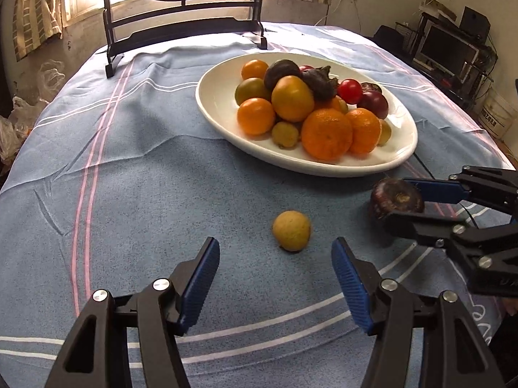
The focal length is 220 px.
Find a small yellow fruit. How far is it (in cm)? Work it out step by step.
Pixel: (292, 227)
Edge pixels: (281, 213), (304, 247)
Apparent size = sqrt((304 - 281)^2 + (247 - 213)^2) = 41 px
Physical size: about 2.7 cm
Distance = focal length * physical size / apparent size = 220 * 2.7 / 41 = 14.5 cm
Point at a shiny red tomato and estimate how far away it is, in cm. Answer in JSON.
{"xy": [350, 90], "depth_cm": 22.7}
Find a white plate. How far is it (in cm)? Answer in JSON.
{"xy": [216, 87], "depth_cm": 23.4}
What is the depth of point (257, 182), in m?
0.176
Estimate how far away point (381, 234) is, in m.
0.160
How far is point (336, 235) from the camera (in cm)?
15.6
